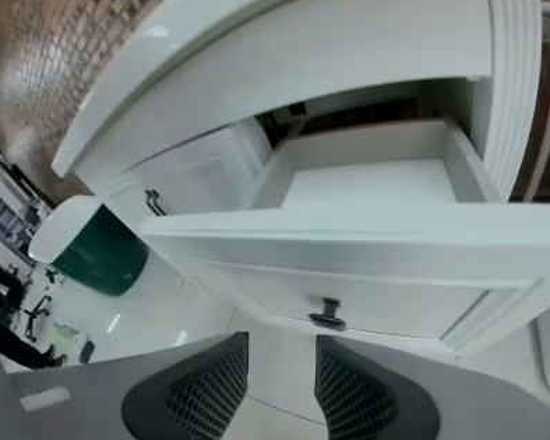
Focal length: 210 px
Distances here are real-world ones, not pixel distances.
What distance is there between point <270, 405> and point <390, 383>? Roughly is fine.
Looks like 0.69 metres.
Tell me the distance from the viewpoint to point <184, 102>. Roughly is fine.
Roughly 0.27 metres from the viewpoint.
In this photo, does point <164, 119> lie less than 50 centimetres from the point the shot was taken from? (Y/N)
Y
